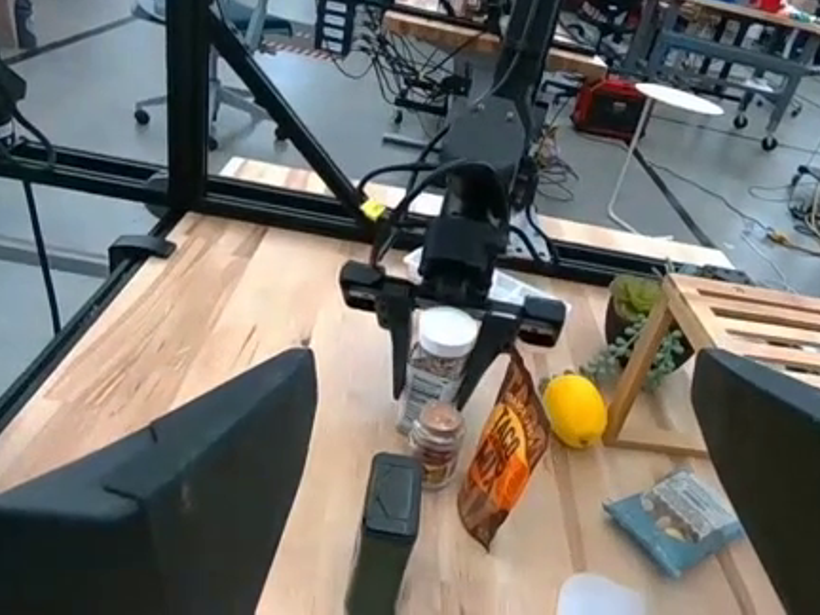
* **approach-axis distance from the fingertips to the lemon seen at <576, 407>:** 34 centimeters.
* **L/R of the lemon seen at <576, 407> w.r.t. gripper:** Right.
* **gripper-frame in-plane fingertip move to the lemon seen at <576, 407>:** Right: 9 centimeters / down: 23 centimeters.
